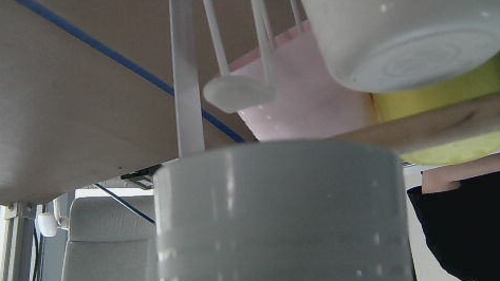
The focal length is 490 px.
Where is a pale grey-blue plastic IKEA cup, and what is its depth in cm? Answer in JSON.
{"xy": [283, 250], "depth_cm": 9.2}
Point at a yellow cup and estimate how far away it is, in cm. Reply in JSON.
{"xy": [491, 78], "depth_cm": 21.7}
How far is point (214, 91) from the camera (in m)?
0.160
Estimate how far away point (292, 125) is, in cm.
23.7
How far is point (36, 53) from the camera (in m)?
0.405
